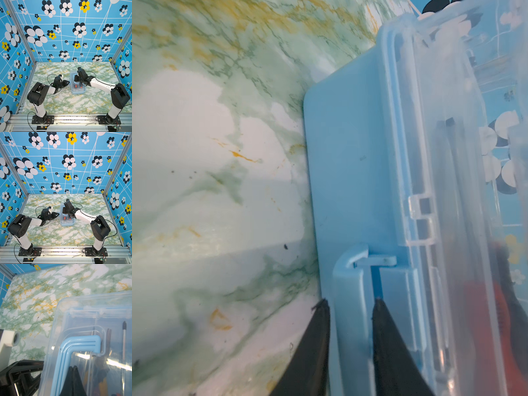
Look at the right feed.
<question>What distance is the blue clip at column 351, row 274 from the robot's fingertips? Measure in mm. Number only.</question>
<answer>17</answer>
